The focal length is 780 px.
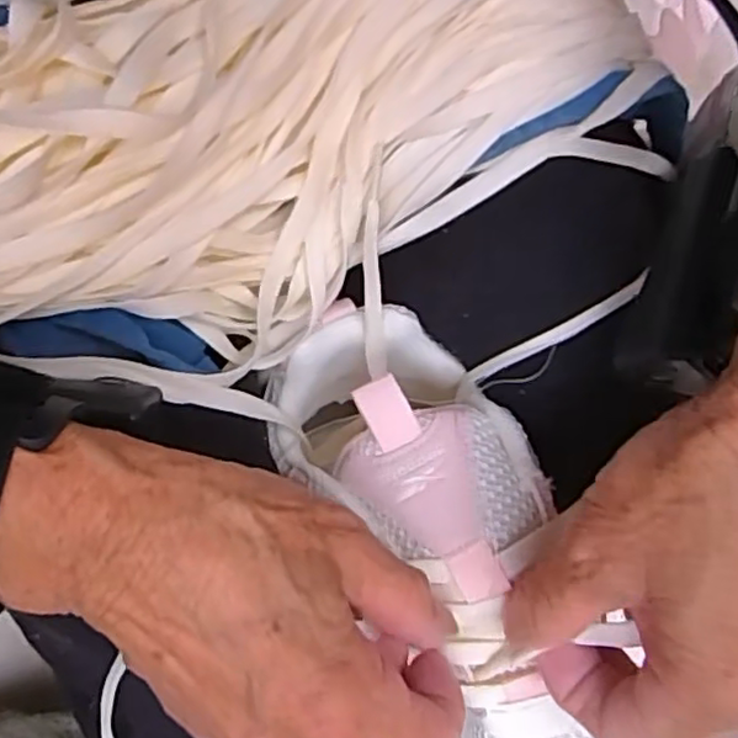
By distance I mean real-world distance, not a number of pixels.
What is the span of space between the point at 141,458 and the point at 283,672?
63 mm

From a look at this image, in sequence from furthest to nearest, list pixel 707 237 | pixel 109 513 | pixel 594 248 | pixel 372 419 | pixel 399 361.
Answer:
1. pixel 399 361
2. pixel 594 248
3. pixel 372 419
4. pixel 707 237
5. pixel 109 513

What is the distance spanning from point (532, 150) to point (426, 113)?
3.9cm

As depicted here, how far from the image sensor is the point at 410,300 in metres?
0.31

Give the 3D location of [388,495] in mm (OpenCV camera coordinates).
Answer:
(6, 43, 259)

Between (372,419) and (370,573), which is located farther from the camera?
(372,419)

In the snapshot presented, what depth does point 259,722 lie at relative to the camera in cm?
18.3

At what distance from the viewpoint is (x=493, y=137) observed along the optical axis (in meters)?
0.28

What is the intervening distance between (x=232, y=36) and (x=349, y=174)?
5.8cm

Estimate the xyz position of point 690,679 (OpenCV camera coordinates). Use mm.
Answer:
(78, 76, 188)

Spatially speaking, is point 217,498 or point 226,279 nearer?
point 217,498

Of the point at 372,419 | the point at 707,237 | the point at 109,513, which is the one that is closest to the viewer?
the point at 109,513

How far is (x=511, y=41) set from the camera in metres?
0.28

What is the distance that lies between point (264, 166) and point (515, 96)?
0.09 metres

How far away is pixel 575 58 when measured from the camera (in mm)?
289

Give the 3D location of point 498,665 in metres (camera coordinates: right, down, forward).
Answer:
(0.041, 0.096, 0.246)

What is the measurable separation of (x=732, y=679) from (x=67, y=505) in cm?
16.4

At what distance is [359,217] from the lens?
291 mm

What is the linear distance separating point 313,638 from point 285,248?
0.499 feet

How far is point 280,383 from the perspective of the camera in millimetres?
305

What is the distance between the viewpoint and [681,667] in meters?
0.19

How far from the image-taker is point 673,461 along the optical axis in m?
0.19

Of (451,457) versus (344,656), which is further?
(451,457)
